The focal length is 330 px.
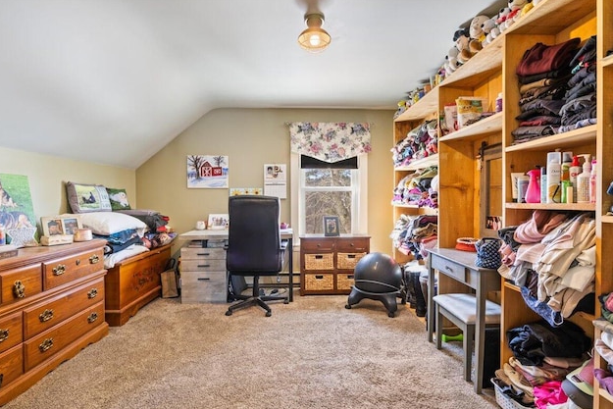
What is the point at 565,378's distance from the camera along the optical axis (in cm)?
153

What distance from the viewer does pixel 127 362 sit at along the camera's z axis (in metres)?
2.25

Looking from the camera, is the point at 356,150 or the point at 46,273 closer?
the point at 46,273

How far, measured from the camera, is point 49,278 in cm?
213

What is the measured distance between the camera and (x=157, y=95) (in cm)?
309

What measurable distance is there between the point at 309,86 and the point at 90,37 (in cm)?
198

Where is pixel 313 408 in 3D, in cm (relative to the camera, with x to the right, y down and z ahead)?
(4, 110, 175)

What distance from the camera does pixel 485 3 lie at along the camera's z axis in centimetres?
199

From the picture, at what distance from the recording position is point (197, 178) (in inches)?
165

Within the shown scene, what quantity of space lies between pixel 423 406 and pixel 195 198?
341 cm

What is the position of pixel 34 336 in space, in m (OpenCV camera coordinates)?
(-1.67, 0.82, 2.01)

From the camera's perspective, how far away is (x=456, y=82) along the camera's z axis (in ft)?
8.54

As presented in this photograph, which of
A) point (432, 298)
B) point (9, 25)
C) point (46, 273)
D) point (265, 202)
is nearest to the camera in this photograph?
point (9, 25)

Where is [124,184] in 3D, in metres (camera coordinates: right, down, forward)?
(-2.24, -0.24, 3.99)

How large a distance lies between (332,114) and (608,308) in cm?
355

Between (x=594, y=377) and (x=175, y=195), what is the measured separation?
415cm

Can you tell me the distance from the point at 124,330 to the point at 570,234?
3.19 metres

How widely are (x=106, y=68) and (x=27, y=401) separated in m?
2.17

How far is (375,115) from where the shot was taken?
4.29 meters

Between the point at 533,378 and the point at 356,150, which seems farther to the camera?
the point at 356,150

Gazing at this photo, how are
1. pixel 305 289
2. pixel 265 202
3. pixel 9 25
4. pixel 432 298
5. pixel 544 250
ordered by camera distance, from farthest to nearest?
pixel 305 289 → pixel 265 202 → pixel 432 298 → pixel 9 25 → pixel 544 250

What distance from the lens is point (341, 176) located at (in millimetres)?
4378
